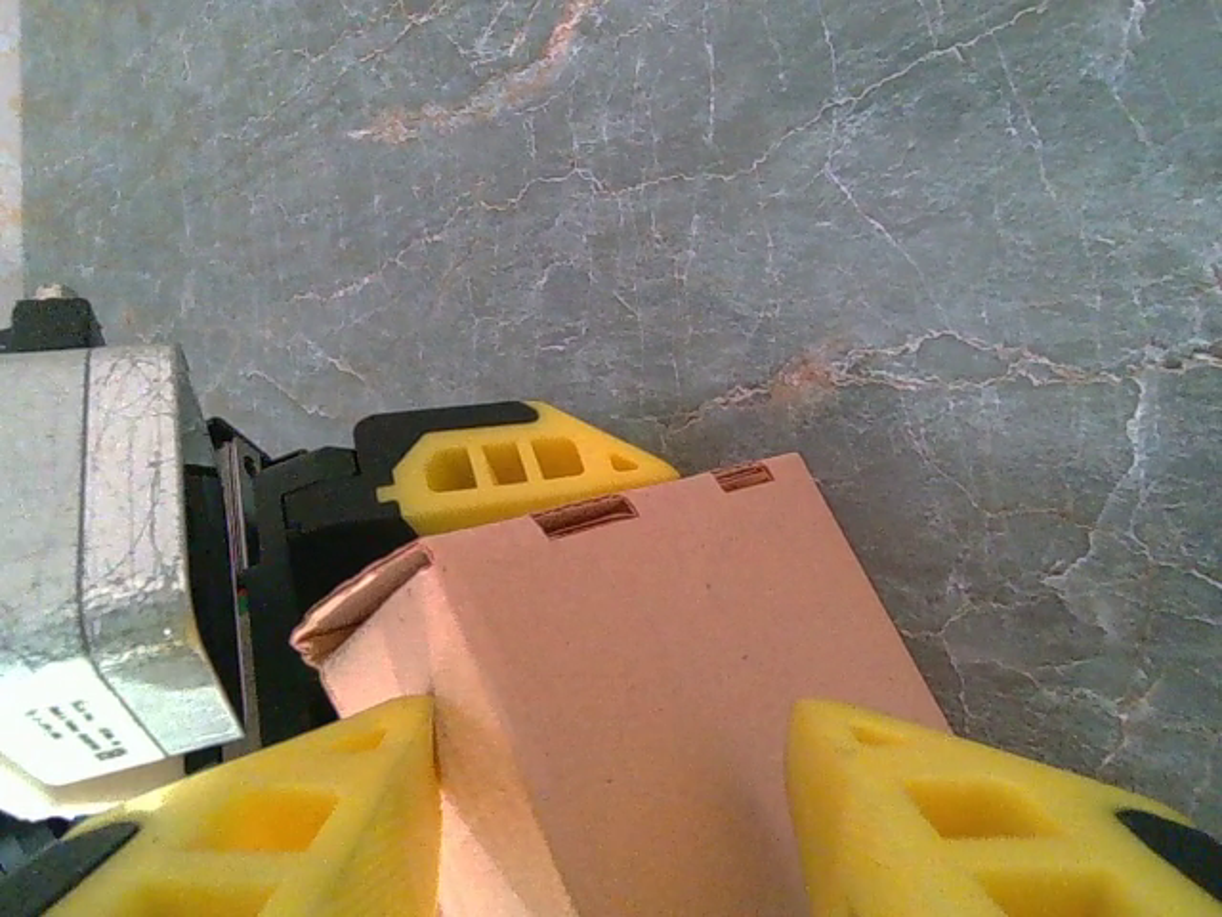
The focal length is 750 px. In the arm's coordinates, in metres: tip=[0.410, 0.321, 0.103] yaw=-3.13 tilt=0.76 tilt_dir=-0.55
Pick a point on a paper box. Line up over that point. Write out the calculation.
Paper box: at (617, 650)
Going straight down, the gripper lands at: (621, 733)
Gap right in the picture ~ -0.004 m
Gap up in the picture ~ 0.009 m
Picture right, in the arm's axes = (cos(yaw), sin(yaw)) = (cos(-3.13), sin(-3.13)) = (-1.000, -0.012)
Picture up, in the arm's axes = (-sin(yaw), cos(yaw)) = (0.012, -1.000)
Move = gap right * picture right + gap up * picture up = -0.004 * (-1.000, -0.012) + 0.009 * (0.012, -1.000) = (0.004, -0.009) m
Goal = tip + move = (0.410, 0.321) + (0.004, -0.009) = (0.414, 0.312) m
Length of the move = sqrt(0.004**2 + (-0.009)**2) = 0.010 m
Lined up to begin with (within 0.02 m)? 0.010 < 0.02, so yes
